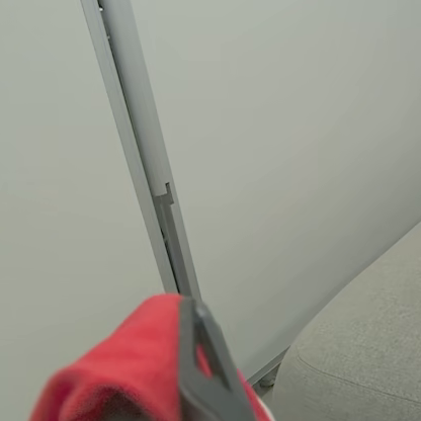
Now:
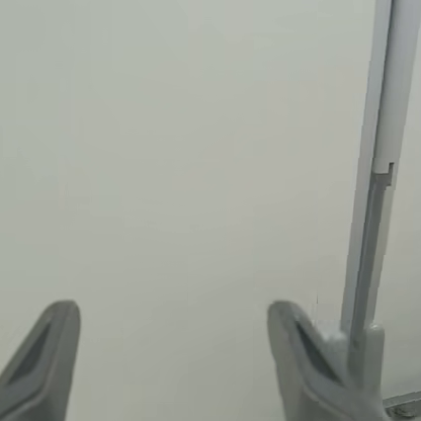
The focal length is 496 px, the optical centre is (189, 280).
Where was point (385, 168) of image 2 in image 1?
[163, 189]
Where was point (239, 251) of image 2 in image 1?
[49, 317]
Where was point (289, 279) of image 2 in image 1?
[111, 321]
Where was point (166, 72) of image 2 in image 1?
out of view
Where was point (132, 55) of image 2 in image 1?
out of view
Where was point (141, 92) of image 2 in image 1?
out of view
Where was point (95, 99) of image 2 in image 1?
out of view
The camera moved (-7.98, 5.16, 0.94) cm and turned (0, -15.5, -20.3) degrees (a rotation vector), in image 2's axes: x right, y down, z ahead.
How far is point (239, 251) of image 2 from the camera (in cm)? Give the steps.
In image 1: (49, 317)
Lens distortion: small
Without the rotation = (49, 317) rotated by (0, 15.5, 20.3) degrees = (180, 290)
Parallax in x = 180 - 239 = -59 px
Pixels from centre = 180 - 189 = -9 px
Depth = (focal length × move right - pixels from centre × move ahead) / parallax = (496 × (-7.98) - (-9) × 0.94) / (-59) = (-3958.08 - (-8.46)) / (-59) = -3949.62 / (-59) = 66.9 cm
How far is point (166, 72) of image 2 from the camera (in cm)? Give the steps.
In image 1: out of view, so can't triangulate
Estimated depth ≈ 54.4 cm
